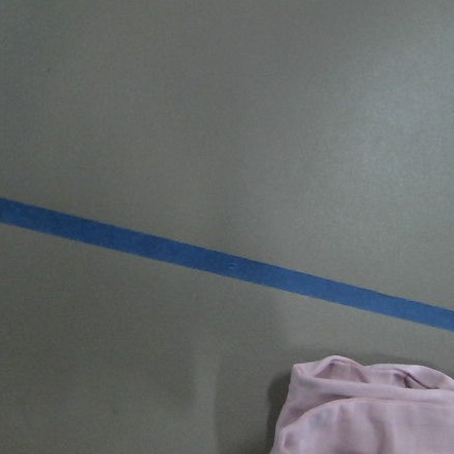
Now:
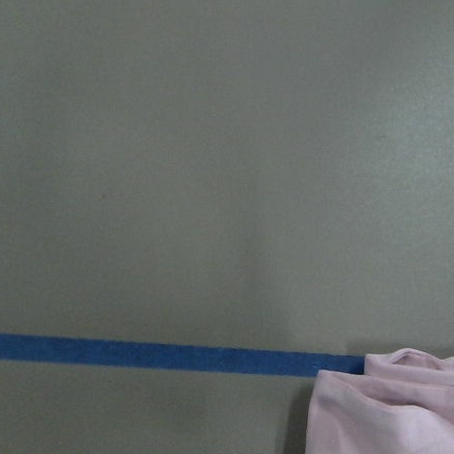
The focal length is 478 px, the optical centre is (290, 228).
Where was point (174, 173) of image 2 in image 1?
[125, 61]
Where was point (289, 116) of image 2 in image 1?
[250, 32]
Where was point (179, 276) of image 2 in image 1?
[112, 160]
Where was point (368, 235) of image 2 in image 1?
[306, 159]
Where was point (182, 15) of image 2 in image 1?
out of view
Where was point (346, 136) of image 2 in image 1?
[303, 62]
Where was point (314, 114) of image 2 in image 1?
[276, 35]
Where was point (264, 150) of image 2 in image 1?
[219, 58]
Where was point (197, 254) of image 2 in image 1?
[134, 142]
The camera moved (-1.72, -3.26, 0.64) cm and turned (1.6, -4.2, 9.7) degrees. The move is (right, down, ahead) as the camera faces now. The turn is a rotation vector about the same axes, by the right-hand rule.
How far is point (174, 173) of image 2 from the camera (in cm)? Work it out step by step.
Same point in image 1: (125, 61)
Lens distortion: small
Without the rotation = (125, 61) rotated by (-1.6, 4.2, -9.7) degrees = (141, 106)
Parallax in y = 106 − 173 = -67 px
Pixels from centre = 106 − 228 = -122 px
Depth = (focal length × move down − pixels from centre × move ahead) ÷ parallax = (478 × (-3.26) − (-122) × 0.64) ÷ (-67) = (-1558.28 − (-78.08)) ÷ (-67) = -1480.2 ÷ (-67) = 22.1 cm
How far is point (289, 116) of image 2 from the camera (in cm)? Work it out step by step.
Same point in image 1: (250, 32)
Lens distortion: small
Without the rotation = (250, 32) rotated by (-1.6, 4.2, -9.7) degrees = (254, 55)
Parallax in y = 55 − 116 = -61 px
Pixels from centre = 55 − 228 = -173 px
Depth = (focal length × move down − pixels from centre × move ahead) ÷ parallax = (478 × (-3.26) − (-173) × 0.64) ÷ (-61) = (-1558.28 − (-110.72)) ÷ (-61) = -1447.56 ÷ (-61) = 23.7 cm
